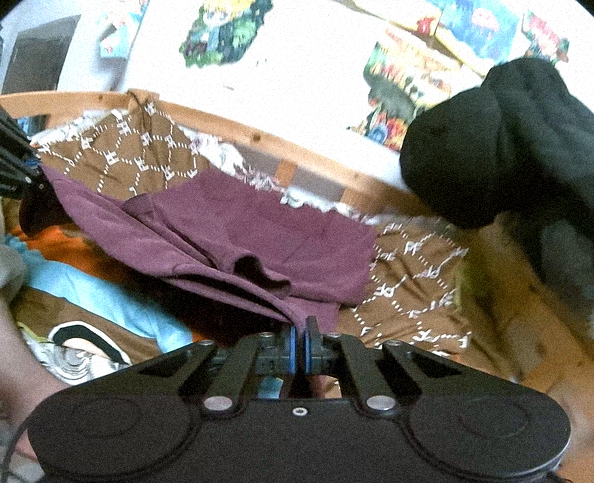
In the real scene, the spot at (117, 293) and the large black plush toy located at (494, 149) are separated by 59.0 cm, point to point.
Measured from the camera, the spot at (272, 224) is 55.1 cm away.
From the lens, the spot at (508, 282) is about 46.6 cm away.
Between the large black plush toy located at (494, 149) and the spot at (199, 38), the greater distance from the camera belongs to the spot at (199, 38).
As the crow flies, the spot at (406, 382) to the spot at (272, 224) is 50.1 cm.
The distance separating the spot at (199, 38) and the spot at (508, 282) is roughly 107.8 cm.
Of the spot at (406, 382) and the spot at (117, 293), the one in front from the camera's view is the spot at (406, 382).
